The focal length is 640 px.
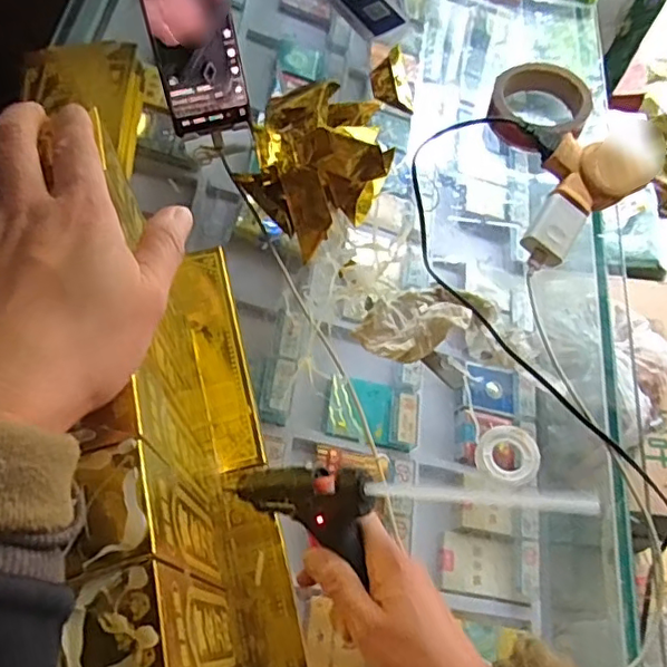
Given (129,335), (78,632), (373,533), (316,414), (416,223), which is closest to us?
(78,632)

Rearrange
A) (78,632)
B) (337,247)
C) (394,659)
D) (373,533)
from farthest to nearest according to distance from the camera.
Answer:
(337,247)
(373,533)
(394,659)
(78,632)

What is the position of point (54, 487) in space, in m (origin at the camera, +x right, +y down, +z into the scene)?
(-0.082, 0.045, 0.186)

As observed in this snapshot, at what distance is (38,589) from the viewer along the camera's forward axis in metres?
0.172

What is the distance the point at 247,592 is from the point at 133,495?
0.239m

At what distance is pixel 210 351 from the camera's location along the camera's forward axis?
51.0 centimetres

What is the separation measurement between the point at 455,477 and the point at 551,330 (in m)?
0.219

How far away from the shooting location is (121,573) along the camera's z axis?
21.3 cm

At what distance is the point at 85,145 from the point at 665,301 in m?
0.773

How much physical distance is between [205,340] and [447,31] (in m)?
0.721

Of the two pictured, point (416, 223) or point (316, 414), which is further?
point (416, 223)

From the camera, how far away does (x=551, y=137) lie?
584 mm

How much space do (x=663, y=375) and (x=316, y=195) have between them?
0.473m

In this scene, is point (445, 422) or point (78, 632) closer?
point (78, 632)

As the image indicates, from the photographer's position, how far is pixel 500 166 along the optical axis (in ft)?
2.841

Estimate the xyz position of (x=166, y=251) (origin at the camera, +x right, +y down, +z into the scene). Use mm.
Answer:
(-69, -34, 263)

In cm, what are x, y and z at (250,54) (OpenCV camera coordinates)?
(-10.7, -36.0, 81.8)

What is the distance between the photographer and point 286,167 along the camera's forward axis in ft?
1.868

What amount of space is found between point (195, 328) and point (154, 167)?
267 millimetres

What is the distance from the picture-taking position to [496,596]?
628mm

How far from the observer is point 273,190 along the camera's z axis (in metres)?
0.580

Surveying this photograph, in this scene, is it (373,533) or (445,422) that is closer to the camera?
(373,533)

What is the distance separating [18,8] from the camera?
999 millimetres
